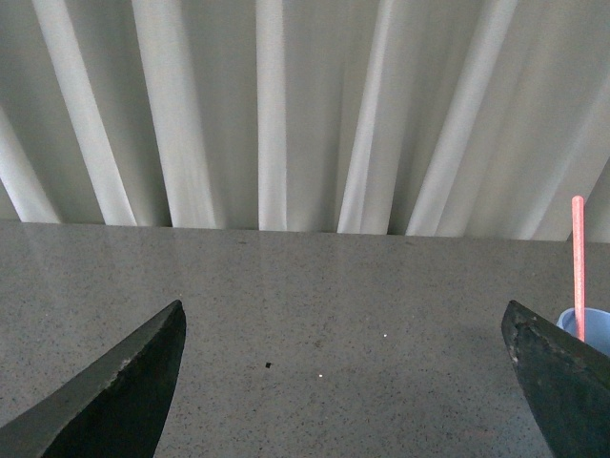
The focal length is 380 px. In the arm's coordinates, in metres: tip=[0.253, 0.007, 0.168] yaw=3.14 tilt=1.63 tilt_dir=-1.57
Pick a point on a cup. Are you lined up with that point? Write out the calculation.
Cup: pixel (596, 319)
Where the gripper would land if it went straight down: below the picture
Offset right in the picture ≈ 0.277 m
Offset up in the picture ≈ 0.205 m
Picture right, in the arm's axes = (cos(yaw), sin(yaw)) = (cos(3.14), sin(3.14)) = (-1.000, 0.002)
Picture up, in the arm's axes = (-sin(yaw), cos(yaw)) = (-0.002, -1.000)
Move = offset right × picture right + offset up × picture up = 0.277 × (-1.000, 0.002) + 0.205 × (-0.002, -1.000) = (-0.277, -0.204) m
Goal = tip + move = (0.253, 0.007) + (-0.277, -0.204) = (-0.024, -0.197) m
Length of the move = √((-0.277)² + (-0.204)²) = 0.344 m
Lined up (within 0.02 m)? 0.344 ≥ 0.02, so no
